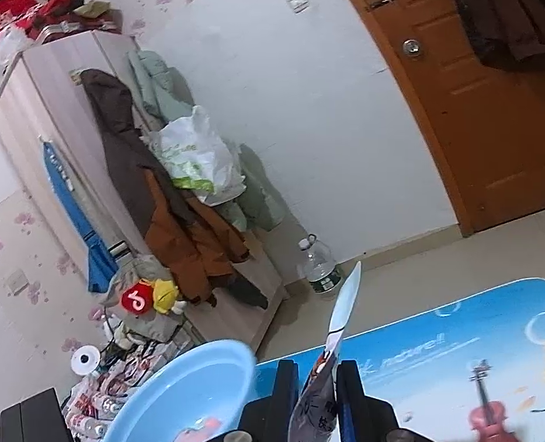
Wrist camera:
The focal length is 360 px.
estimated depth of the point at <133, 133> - 1.2 metres
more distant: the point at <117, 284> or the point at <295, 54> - the point at <295, 54>
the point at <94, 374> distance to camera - 1.1 metres
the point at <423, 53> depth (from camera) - 1.3 metres
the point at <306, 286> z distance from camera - 1.9 metres
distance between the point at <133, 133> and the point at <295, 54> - 0.8 metres
